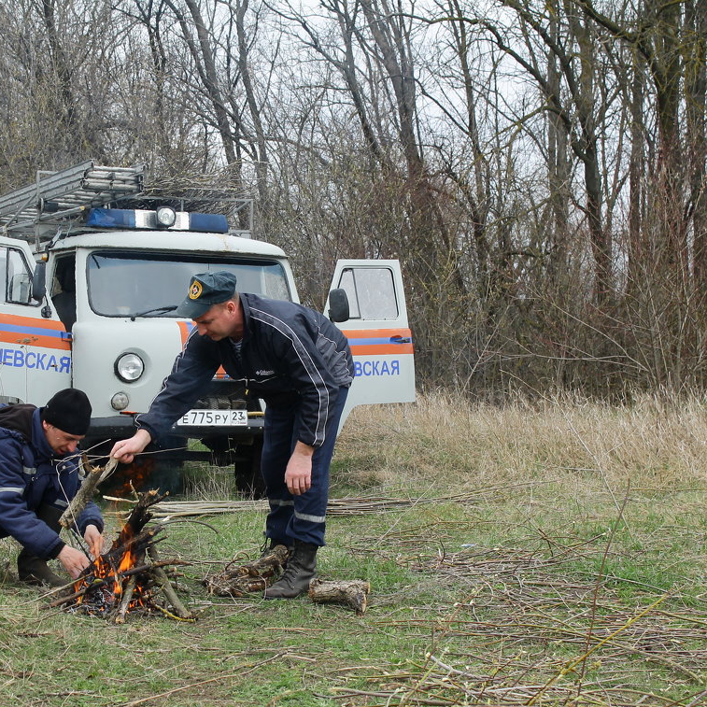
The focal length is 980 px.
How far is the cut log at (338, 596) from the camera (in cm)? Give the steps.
Opposite edges: (309, 585), (366, 598)
Real size ≈ 26.5 cm
Apparent size = √((366 - 309)² + (598 - 585)²) = 58 px
Depth = focal length × real size / apparent size = 980 × 26.5 / 58 = 447.8 cm
